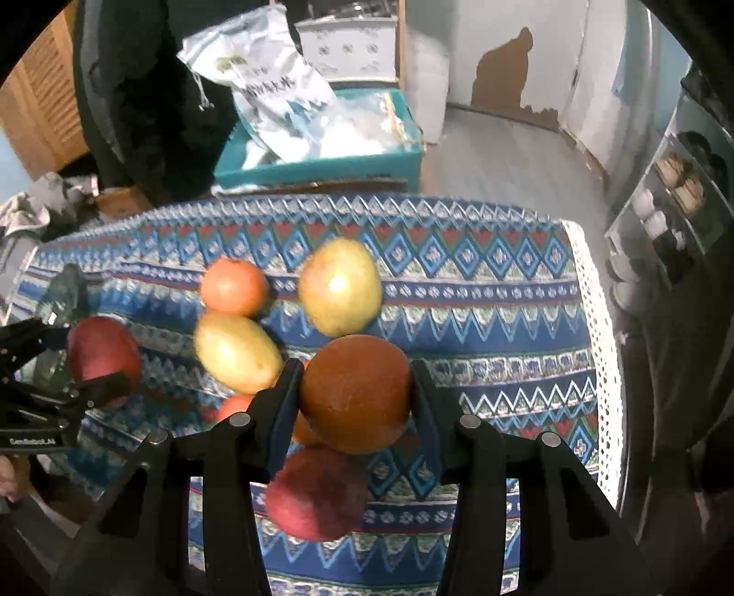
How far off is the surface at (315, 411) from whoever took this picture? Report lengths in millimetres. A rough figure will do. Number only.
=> 95
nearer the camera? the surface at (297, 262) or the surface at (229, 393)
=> surface at (229, 393)
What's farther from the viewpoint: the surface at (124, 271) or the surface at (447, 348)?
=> surface at (124, 271)
